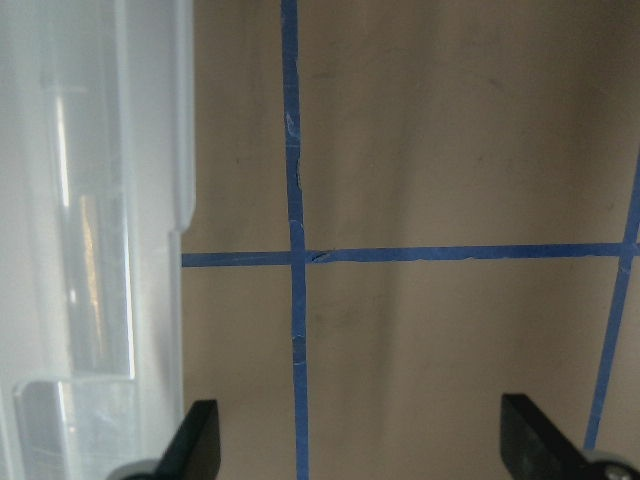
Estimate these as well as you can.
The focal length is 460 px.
Operator: What's the depth of pixel column 499, row 286 in this frame in centimetres?
Robot: 33.8
Operator: what depth is pixel column 230, row 424 at
Give it in centimetres.
Robot: 36.1
Operator: Tell me the distance between the camera and pixel column 509, row 351. Give it in centimetres.
Robot: 35.4
Operator: is pixel column 458, row 271 closer than 20cm to the camera
(yes/no)
Robot: no
Operator: How far is pixel column 554, row 176 from me, looking through this camera in centimetres?
Robot: 31.7
Operator: Pixel column 379, row 245: less than 21cm from camera? (yes/no)
Robot: no
